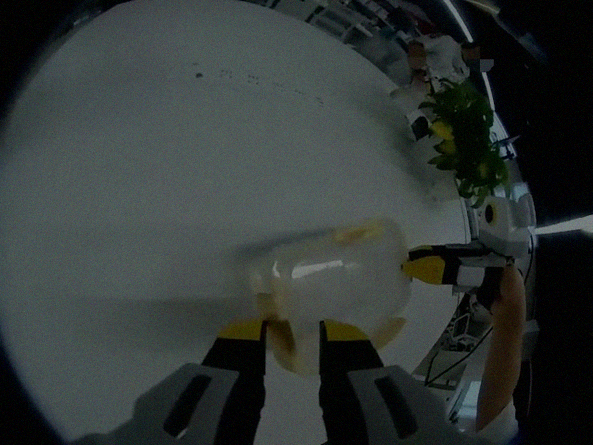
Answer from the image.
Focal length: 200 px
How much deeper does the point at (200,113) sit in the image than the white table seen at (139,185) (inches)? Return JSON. {"answer_in": 1.7}
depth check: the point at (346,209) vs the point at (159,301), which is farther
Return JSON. {"answer": "point at (346,209)"}
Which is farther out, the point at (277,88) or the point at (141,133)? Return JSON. {"answer": "point at (277,88)"}
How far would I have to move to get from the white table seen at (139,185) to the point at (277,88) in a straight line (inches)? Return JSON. {"answer_in": 9.6}
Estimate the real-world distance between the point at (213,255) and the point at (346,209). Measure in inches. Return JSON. {"answer_in": 7.3}
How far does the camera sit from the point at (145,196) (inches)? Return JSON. {"answer_in": 5.5}
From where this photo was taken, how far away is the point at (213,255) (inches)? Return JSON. {"answer_in": 6.5}
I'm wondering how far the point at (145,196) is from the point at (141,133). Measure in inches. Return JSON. {"answer_in": 3.0}
